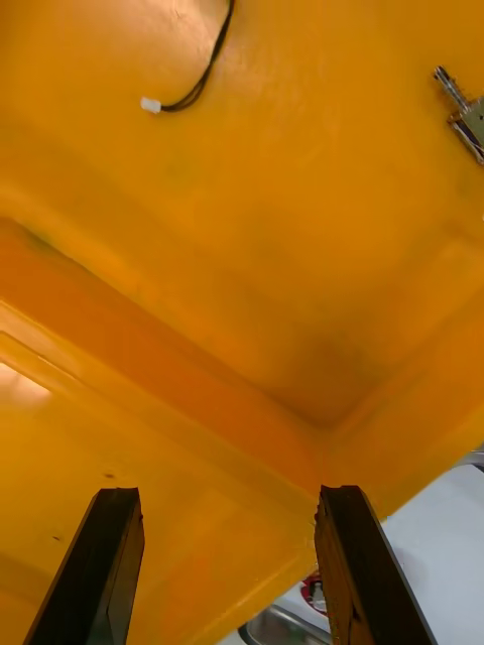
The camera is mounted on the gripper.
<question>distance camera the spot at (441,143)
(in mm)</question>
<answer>206</answer>
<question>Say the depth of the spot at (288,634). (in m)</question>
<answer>0.342</answer>
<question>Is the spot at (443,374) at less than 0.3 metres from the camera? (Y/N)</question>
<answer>Y</answer>
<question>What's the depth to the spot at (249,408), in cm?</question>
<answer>24.4</answer>
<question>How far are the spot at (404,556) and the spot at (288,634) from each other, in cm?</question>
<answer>12.5</answer>
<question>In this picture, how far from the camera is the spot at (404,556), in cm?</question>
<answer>31.8</answer>
